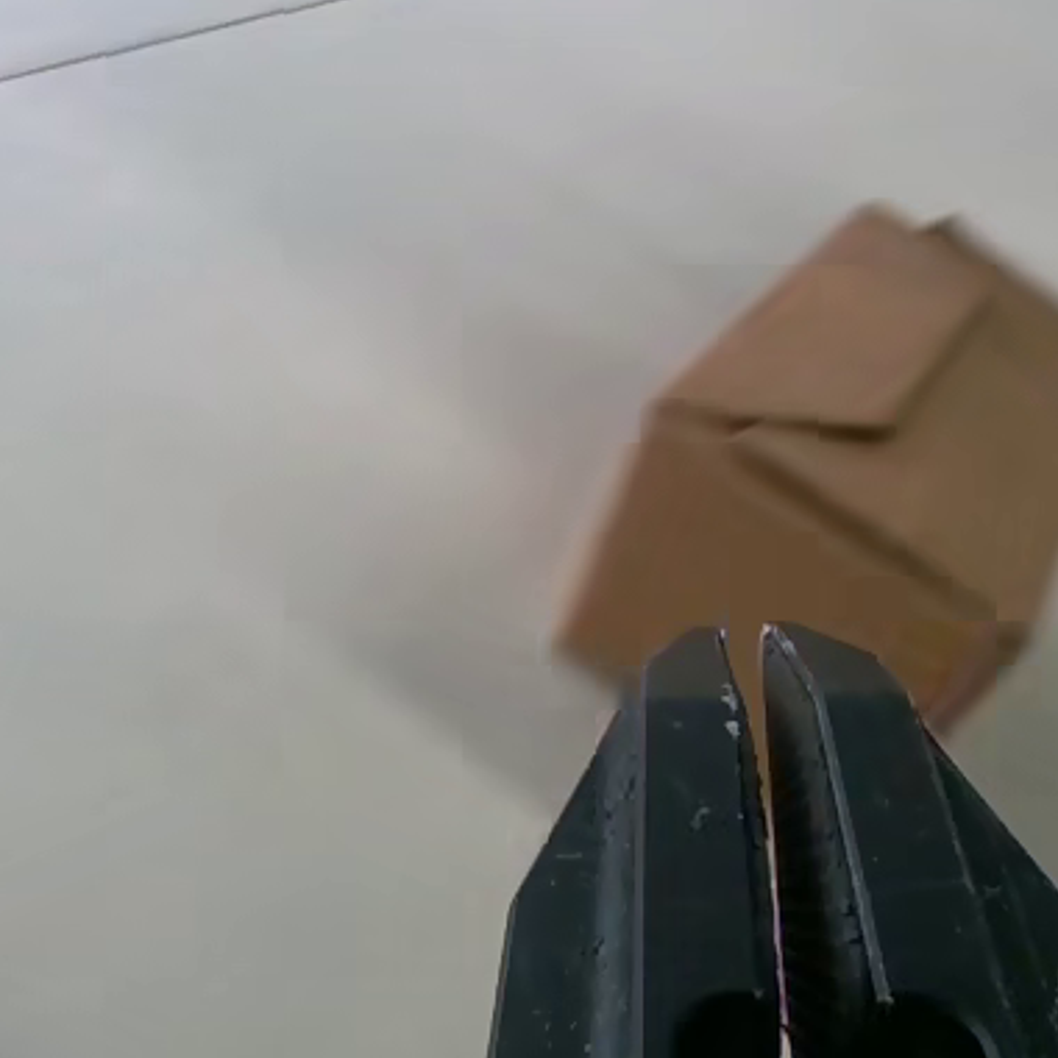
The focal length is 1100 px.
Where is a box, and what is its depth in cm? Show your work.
Pixel: (867, 471)
Edges: (661, 397), (1057, 567)
Span in pixels = sqrt((1057 - 661)^2 + (567 - 397)^2) = 431 px
Actual span: about 6.6 cm
Distance from the camera = focal length * actual span / span in pixels = 1100 * 6.6 / 431 = 16.8 cm
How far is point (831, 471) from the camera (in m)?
0.163
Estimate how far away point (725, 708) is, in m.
0.077
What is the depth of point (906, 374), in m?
0.183
